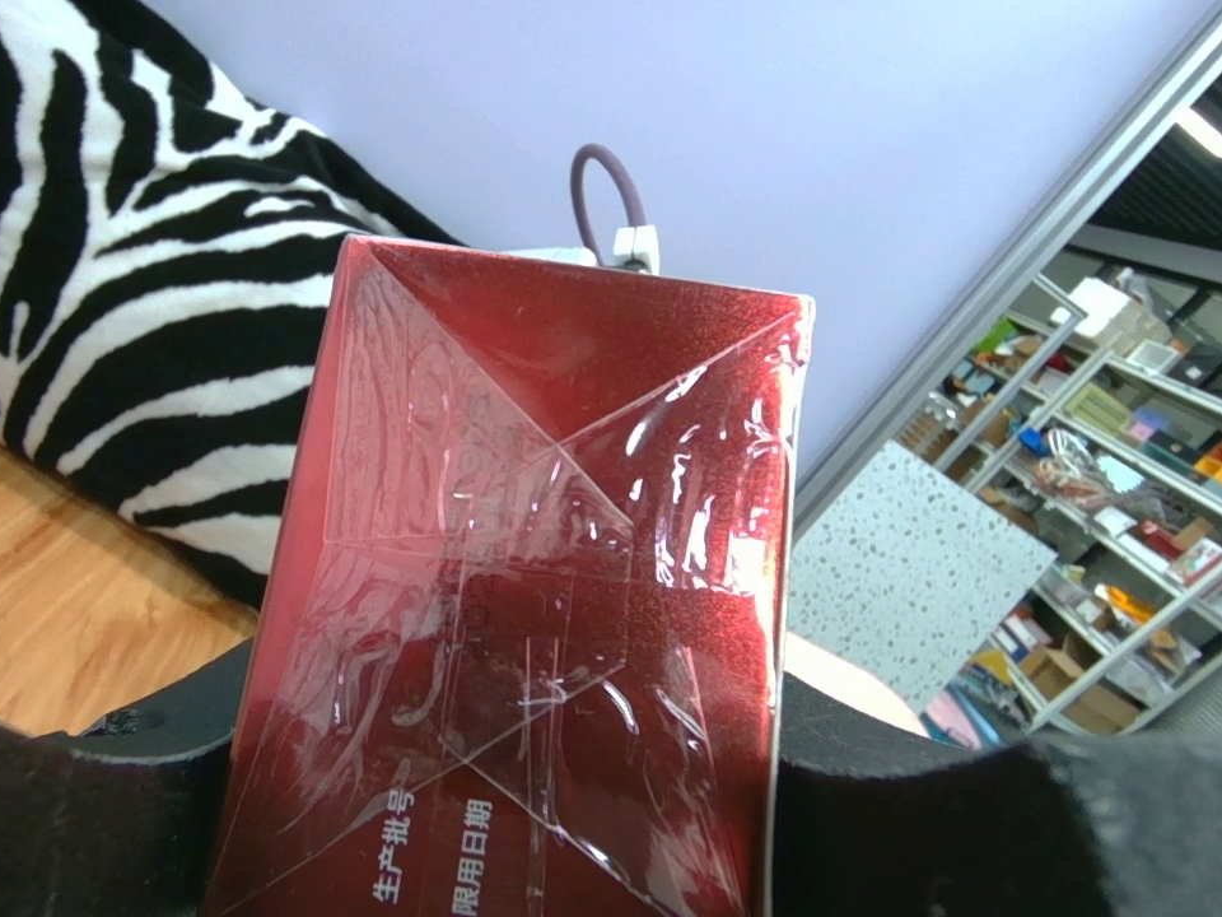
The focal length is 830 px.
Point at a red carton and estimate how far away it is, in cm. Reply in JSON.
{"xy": [509, 740], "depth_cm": 7.6}
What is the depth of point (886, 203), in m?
0.724
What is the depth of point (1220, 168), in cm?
399.9
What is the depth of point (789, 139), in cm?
70.7
